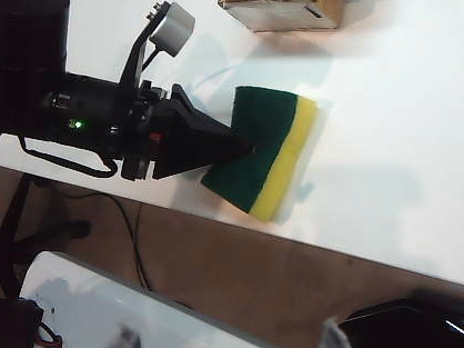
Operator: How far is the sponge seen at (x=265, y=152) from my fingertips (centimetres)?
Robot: Around 31.0 cm to the sponge seen at (x=265, y=152).
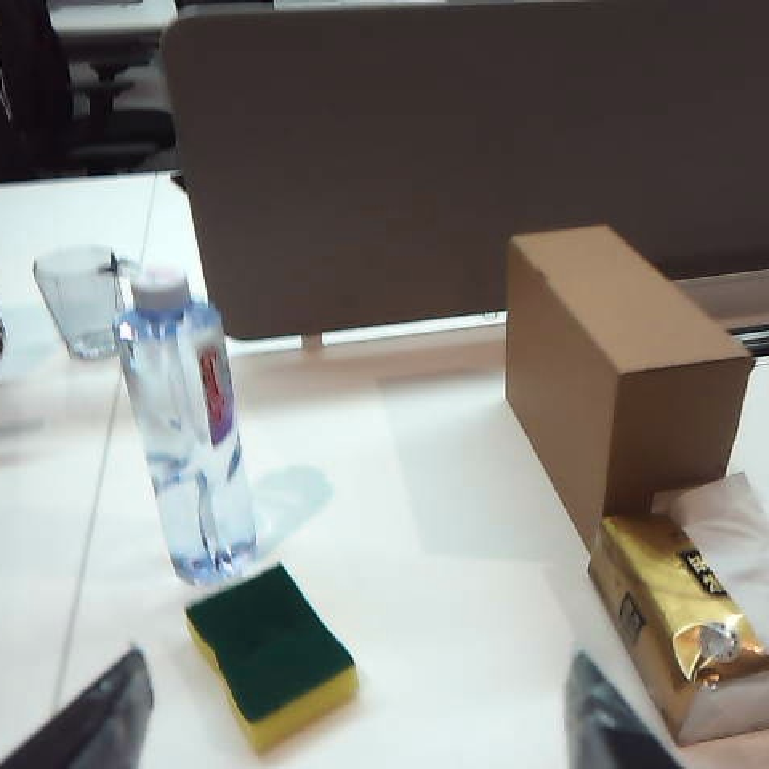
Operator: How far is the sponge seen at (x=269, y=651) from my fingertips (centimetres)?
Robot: Around 38.3 cm to the sponge seen at (x=269, y=651).
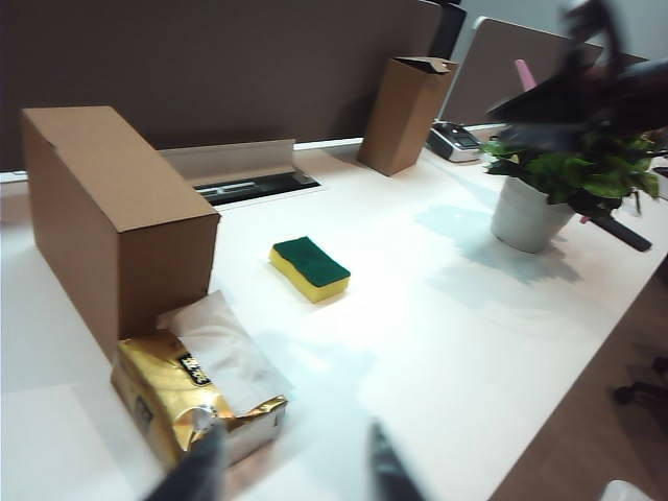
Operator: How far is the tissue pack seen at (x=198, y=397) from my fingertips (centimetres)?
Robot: Around 33.2 cm to the tissue pack seen at (x=198, y=397).
